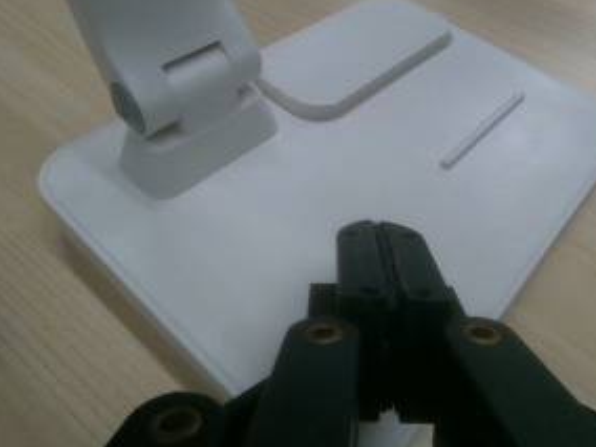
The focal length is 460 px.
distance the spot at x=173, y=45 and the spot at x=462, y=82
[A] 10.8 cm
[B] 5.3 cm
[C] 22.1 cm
[A] 10.8 cm
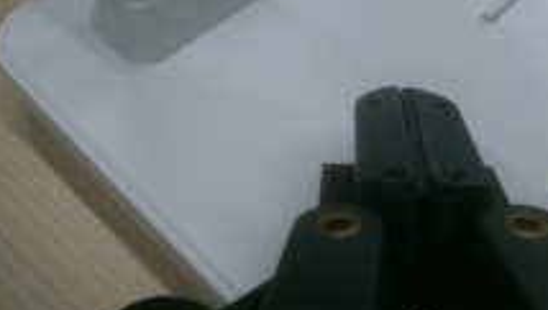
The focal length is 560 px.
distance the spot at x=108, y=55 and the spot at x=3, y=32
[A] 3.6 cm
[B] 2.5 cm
[B] 2.5 cm
